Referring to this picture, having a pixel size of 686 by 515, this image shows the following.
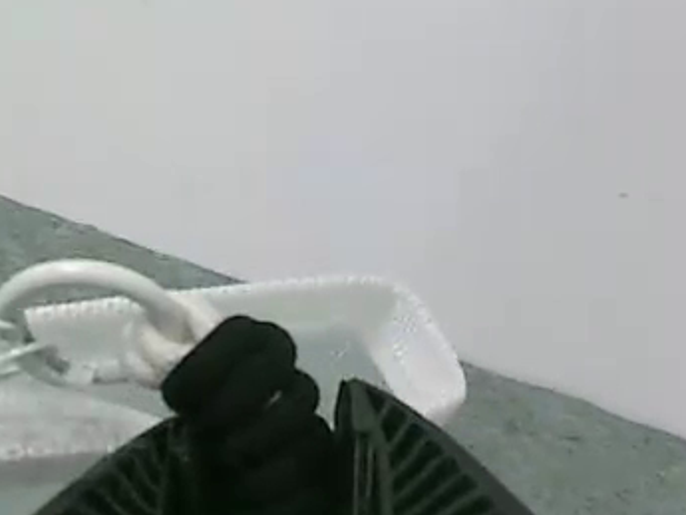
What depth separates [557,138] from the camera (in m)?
0.459

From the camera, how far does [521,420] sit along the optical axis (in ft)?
1.542

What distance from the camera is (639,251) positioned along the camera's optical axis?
47.6 cm

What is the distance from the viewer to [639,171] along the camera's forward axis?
45.6cm

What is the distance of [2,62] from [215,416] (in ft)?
1.428

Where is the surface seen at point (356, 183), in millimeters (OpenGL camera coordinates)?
(8, 41, -497)

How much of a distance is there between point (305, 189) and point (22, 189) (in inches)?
6.67

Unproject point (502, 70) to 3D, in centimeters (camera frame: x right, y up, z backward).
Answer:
(8.1, 9.5, -45.2)

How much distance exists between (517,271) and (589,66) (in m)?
0.119

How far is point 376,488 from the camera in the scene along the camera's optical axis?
11.2 cm

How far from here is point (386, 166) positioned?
48.9cm

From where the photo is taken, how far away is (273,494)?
12.2 cm

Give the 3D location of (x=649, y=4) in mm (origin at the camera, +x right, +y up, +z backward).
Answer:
(144, 119, -419)

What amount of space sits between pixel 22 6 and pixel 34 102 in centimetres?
5.3

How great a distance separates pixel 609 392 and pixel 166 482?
0.438 meters

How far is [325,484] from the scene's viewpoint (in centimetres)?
12.6

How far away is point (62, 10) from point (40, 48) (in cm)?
2.6

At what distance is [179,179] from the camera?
1.692 ft
